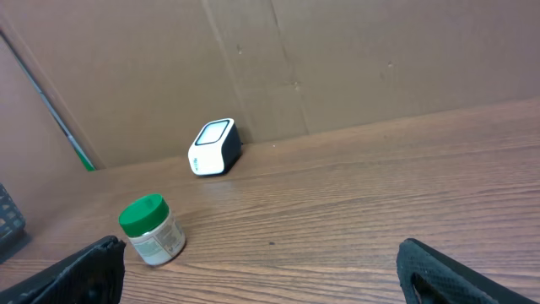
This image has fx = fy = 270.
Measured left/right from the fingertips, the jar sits 16.3 cm to the left.
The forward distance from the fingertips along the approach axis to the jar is 22.1 cm.
